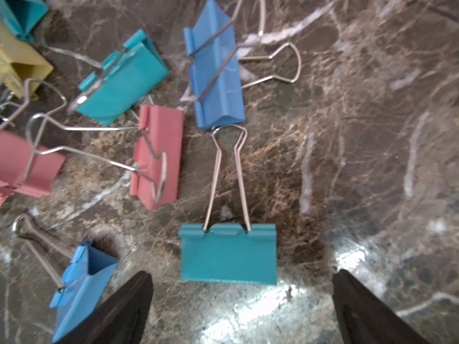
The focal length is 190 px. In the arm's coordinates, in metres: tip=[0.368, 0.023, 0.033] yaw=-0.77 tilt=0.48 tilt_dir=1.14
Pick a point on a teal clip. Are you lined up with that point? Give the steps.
Teal clip: pixel (229, 252)
Spot straight below the gripper: (241, 279)
Offset right in the picture ≈ -0.007 m
Offset up in the picture ≈ 0.011 m
Picture right, in the arm's axes = (cos(yaw), sin(yaw)) = (cos(-0.77), sin(-0.77)) = (0.718, -0.696)
Picture up, in the arm's axes = (-sin(yaw), cos(yaw)) = (0.696, 0.718)
Move = offset right × picture right + offset up × picture up = -0.007 × (0.718, -0.696) + 0.011 × (0.696, 0.718) = (0.003, 0.013) m
Goal = tip + move = (0.368, 0.023) + (0.003, 0.013) = (0.371, 0.036) m
Length of the move = √(0.003² + 0.013²) = 0.013 m
Lined up (within 0.02 m)? 0.013 < 0.02, so yes
